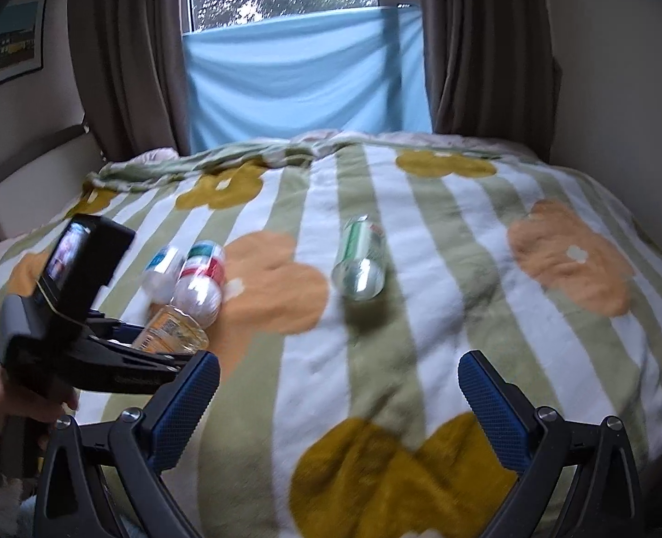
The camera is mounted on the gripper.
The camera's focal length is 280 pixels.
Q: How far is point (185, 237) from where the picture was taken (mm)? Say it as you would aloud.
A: five hundred thirteen millimetres
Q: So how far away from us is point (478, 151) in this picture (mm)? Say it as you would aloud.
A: seven hundred sixty millimetres
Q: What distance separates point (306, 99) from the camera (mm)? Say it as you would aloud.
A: one thousand sixty millimetres
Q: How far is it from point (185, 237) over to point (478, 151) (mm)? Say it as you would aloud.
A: eight hundred fifty-nine millimetres
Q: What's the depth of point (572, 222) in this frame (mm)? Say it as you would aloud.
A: three hundred eighty-eight millimetres
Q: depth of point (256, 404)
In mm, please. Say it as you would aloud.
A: two hundred forty millimetres
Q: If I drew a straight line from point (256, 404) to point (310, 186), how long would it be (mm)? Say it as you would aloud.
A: four hundred eighty-four millimetres
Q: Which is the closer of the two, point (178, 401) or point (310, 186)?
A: point (178, 401)
